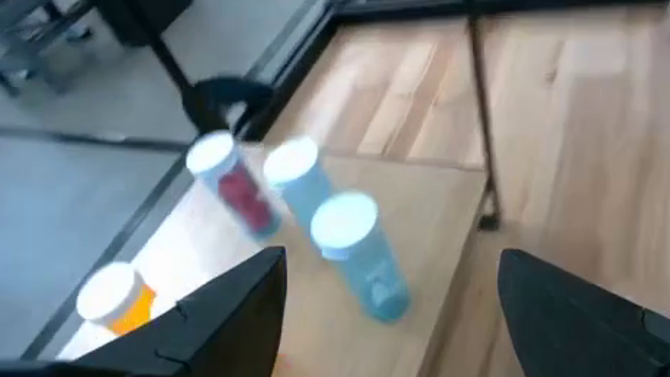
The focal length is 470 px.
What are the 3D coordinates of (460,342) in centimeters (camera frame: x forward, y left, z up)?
(23.7, -6.5, -7.9)

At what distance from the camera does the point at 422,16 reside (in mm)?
461

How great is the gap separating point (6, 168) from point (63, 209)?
0.731 m

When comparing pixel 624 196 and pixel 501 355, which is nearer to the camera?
pixel 501 355

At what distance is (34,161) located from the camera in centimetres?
247.9

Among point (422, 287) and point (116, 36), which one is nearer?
point (422, 287)

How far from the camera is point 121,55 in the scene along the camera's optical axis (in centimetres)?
301.8

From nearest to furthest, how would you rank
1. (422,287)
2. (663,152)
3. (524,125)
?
(422,287) < (663,152) < (524,125)

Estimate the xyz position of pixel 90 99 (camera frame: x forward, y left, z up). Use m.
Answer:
(2.754, 1.394, 0.511)

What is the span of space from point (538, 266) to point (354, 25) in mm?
454

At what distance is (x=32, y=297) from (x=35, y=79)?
213.0cm

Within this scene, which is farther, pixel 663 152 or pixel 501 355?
pixel 663 152

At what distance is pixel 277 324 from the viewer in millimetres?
96

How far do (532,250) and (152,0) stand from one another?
319.9 cm

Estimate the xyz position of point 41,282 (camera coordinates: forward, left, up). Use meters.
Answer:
(1.784, 1.083, -0.346)

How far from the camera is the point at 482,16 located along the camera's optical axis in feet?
1.415

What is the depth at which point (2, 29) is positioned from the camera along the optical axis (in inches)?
114.57

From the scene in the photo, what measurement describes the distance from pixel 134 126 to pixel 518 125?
2.336m

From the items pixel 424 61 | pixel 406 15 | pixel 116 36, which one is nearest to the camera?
pixel 424 61

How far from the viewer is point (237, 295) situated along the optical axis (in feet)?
0.260

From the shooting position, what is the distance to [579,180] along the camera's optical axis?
0.276 m

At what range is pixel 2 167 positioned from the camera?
255.1 centimetres

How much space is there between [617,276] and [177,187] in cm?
179.2
